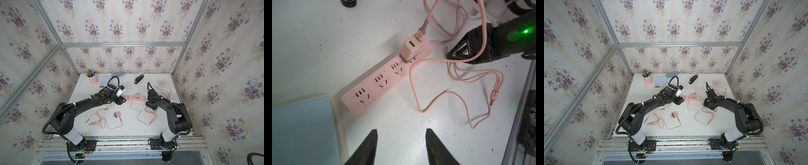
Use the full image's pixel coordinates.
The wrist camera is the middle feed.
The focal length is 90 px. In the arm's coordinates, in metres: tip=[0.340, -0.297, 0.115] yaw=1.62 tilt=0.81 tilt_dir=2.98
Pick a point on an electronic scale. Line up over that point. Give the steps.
Electronic scale: at (300, 128)
Spot straight below the gripper: (391, 124)
Error right in the image ≈ -0.133 m
Error up in the image ≈ 0.001 m
Image right, in the arm's axes = (cos(yaw), sin(yaw)) = (cos(1.62), sin(1.62)) = (-0.049, 0.999)
Image up, in the arm's axes = (-sin(yaw), cos(yaw)) = (-0.999, -0.049)
Move = error right × image right + error up × image up = -0.133 × (-0.049, 0.999) + 0.001 × (-0.999, -0.049) = (0.006, -0.133) m
Target = tip + move = (0.340, -0.297) + (0.006, -0.133) = (0.346, -0.430) m
Distance to move = √(0.006² + (-0.133)²) = 0.133 m
Already lined up (within 0.02 m)? 0.133 ≥ 0.02, so no
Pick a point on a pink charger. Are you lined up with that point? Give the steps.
Pink charger: at (411, 50)
Spot straight below the gripper: (391, 124)
Error right in the image ≈ 0.023 m
Error up in the image ≈ 0.119 m
Image right, in the arm's axes = (cos(yaw), sin(yaw)) = (cos(1.62), sin(1.62)) = (-0.049, 0.999)
Image up, in the arm's axes = (-sin(yaw), cos(yaw)) = (-0.999, -0.049)
Move = error right × image right + error up × image up = 0.023 × (-0.049, 0.999) + 0.119 × (-0.999, -0.049) = (-0.120, 0.017) m
Target = tip + move = (0.340, -0.297) + (-0.120, 0.017) = (0.220, -0.280) m
Distance to move = √((-0.120)² + 0.017²) = 0.121 m
Lined up (within 0.02 m)? 0.121 ≥ 0.02, so no
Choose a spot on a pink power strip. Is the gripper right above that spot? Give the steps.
Pink power strip: at (386, 80)
Spot straight below the gripper: (391, 124)
Error right in the image ≈ -0.017 m
Error up in the image ≈ 0.079 m
Image right, in the arm's axes = (cos(yaw), sin(yaw)) = (cos(1.62), sin(1.62)) = (-0.049, 0.999)
Image up, in the arm's axes = (-sin(yaw), cos(yaw)) = (-0.999, -0.049)
Move = error right × image right + error up × image up = -0.017 × (-0.049, 0.999) + 0.079 × (-0.999, -0.049) = (-0.078, -0.021) m
Target = tip + move = (0.340, -0.297) + (-0.078, -0.021) = (0.262, -0.318) m
Distance to move = √((-0.078)² + (-0.021)²) = 0.081 m
Lined up (within 0.02 m)? 0.081 ≥ 0.02, so no
